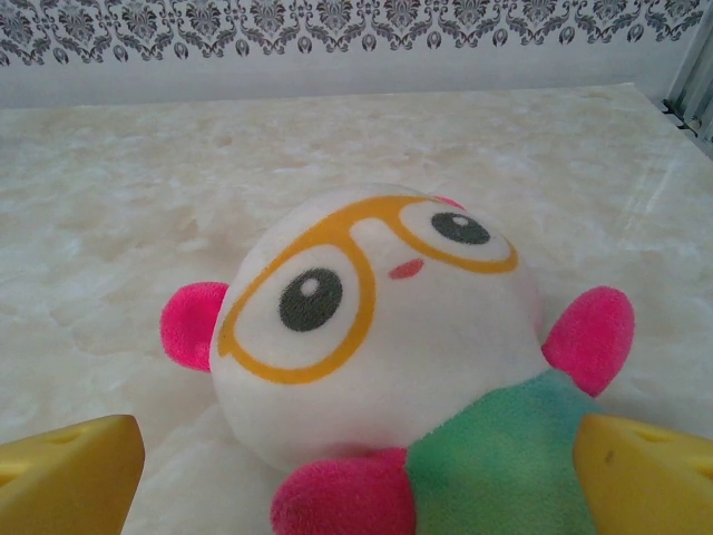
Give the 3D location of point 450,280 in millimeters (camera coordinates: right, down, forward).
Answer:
(29, 2, 136)

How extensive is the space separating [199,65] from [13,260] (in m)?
0.251

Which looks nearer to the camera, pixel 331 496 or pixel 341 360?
pixel 331 496

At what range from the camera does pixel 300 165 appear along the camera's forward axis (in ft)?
1.098

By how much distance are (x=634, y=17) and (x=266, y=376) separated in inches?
17.63

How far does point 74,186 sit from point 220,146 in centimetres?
11.4

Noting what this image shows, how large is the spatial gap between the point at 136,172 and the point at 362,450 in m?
0.307

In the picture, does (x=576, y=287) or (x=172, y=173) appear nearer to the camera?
(x=576, y=287)

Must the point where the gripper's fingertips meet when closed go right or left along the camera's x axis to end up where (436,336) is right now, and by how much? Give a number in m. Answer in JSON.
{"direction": "right", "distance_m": 0.022}

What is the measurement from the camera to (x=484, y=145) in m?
0.343

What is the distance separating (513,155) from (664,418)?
0.213 metres

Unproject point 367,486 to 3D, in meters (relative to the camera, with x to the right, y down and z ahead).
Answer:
(0.003, 0.054, 0.111)

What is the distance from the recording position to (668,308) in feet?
0.727

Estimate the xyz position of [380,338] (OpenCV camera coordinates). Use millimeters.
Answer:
(7, 19, 126)

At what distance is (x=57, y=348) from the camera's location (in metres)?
0.223

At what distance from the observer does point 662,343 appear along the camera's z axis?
0.207 m

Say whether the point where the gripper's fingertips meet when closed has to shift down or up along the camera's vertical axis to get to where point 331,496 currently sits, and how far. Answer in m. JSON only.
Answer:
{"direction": "down", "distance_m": 0.019}

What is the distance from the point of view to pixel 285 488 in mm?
108

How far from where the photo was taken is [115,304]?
24.3 cm

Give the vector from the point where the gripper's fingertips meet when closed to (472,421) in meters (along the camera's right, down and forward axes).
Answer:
(0.030, 0.004, 0.022)

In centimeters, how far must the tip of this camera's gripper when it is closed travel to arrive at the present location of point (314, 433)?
3.9

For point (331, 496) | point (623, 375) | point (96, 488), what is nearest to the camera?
point (96, 488)

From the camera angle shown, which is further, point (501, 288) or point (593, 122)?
point (593, 122)

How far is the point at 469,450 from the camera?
0.367 ft

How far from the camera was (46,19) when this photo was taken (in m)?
0.398

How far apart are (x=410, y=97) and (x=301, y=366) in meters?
0.346

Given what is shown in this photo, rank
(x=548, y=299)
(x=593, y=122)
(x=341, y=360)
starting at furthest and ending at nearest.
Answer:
(x=593, y=122), (x=548, y=299), (x=341, y=360)
